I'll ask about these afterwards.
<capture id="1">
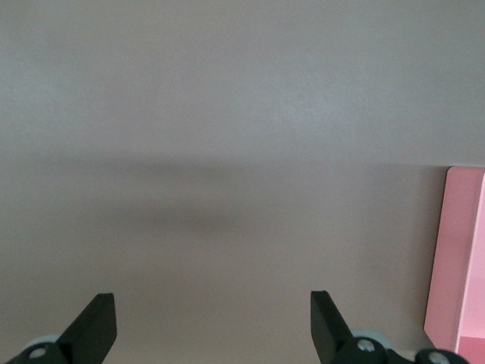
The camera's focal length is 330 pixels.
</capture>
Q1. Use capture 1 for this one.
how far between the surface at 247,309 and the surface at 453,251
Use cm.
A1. 35.4 cm

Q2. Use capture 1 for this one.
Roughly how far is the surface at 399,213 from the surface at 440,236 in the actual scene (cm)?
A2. 7.6 cm

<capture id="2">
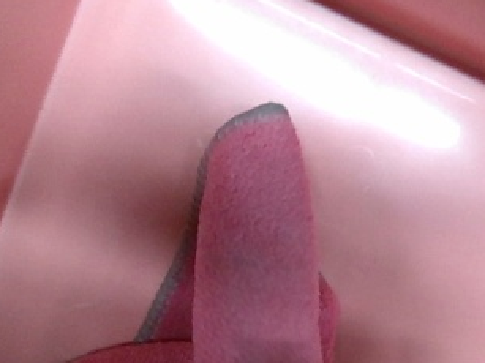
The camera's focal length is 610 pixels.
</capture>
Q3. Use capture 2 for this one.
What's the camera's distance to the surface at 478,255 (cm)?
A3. 22.8 cm

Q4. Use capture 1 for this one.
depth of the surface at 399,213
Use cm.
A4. 56.9 cm

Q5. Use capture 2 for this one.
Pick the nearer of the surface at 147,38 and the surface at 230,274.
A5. The surface at 230,274

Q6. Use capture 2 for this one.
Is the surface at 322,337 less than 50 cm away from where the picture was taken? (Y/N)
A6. Y

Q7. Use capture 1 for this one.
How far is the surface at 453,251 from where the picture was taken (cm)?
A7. 52.4 cm

